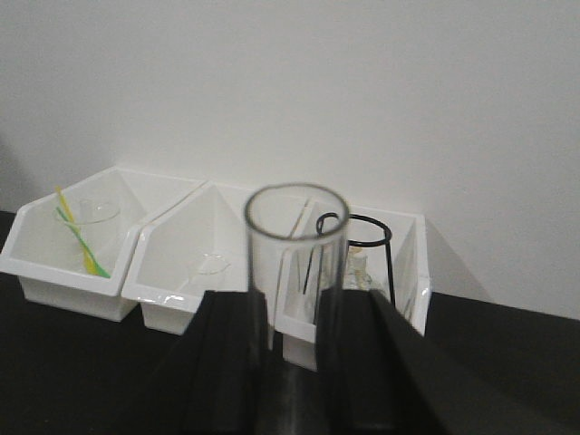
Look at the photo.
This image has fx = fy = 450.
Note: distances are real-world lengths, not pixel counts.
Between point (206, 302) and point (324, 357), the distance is 3 cm.
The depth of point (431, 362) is 8 cm.
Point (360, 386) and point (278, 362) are 43 cm apart.
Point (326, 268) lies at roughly 11 cm from the camera.
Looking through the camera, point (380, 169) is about 61 cm away.
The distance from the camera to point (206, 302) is 11 cm.
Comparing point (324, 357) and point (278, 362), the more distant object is point (278, 362).
